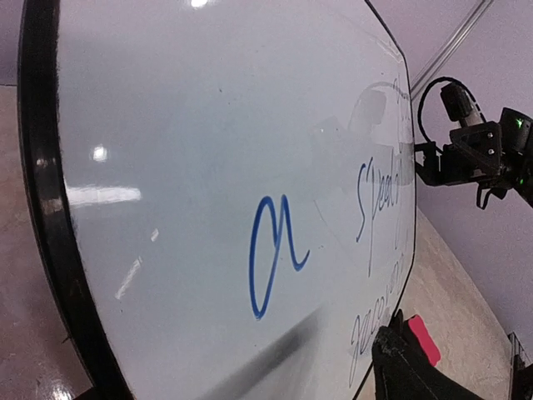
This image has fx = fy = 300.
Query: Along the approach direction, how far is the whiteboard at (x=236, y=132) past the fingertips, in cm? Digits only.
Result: 1.4
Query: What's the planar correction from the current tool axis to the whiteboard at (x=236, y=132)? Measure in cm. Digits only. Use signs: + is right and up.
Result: [-0.9, 7.0]
